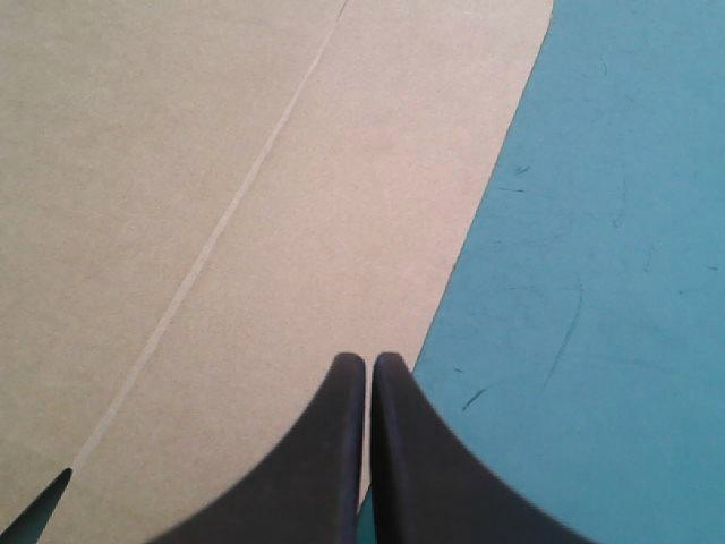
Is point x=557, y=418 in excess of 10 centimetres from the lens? yep
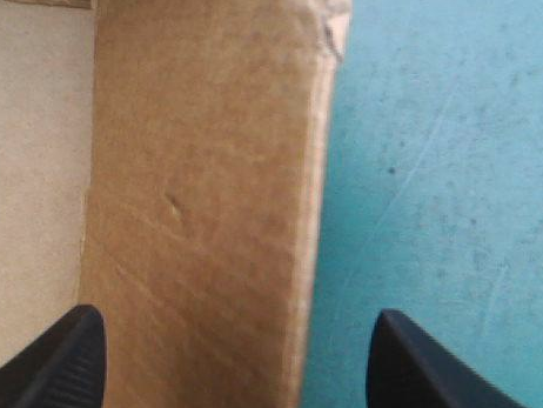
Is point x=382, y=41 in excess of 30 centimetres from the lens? nope
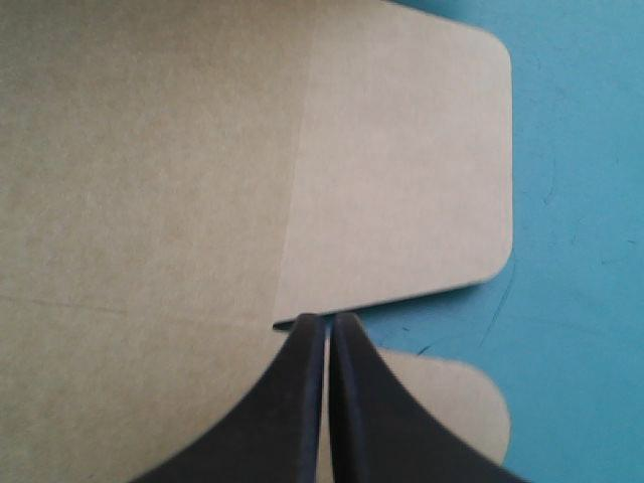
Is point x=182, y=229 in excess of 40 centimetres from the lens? nope
